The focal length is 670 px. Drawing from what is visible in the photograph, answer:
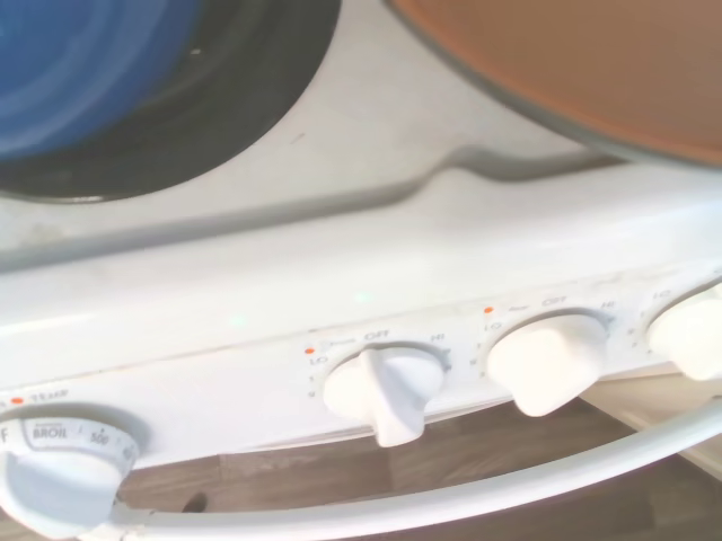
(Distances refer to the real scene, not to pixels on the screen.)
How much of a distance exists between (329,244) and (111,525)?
0.684 feet

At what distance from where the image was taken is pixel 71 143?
22.1 centimetres

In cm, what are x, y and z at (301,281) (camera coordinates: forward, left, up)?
(22.8, 2.3, -0.2)

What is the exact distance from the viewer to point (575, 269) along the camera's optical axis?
0.247 m

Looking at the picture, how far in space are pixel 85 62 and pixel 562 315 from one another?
19.2 centimetres

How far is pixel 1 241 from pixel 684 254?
24.4 cm

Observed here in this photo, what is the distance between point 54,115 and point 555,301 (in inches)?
7.32

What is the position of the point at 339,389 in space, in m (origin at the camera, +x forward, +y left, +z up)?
(0.268, 0.012, -0.046)

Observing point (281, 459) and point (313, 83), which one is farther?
point (281, 459)

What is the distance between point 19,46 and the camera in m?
0.190

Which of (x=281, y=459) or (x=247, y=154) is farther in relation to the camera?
(x=281, y=459)

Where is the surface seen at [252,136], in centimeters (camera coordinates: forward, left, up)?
(24.3, 4.2, 4.9)

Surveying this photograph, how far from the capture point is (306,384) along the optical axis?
0.274 metres

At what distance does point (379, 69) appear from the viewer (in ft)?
0.830

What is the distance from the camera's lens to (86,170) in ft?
0.774

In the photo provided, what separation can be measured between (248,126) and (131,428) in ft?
0.423

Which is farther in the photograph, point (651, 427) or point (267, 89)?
point (651, 427)

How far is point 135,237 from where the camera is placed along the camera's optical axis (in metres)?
0.236

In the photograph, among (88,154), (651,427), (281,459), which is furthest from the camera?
(281,459)

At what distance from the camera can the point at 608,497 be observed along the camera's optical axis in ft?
3.734

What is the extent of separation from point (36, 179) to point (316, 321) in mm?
108

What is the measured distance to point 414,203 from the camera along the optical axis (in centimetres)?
23.4

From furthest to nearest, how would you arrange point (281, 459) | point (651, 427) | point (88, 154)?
point (281, 459), point (651, 427), point (88, 154)
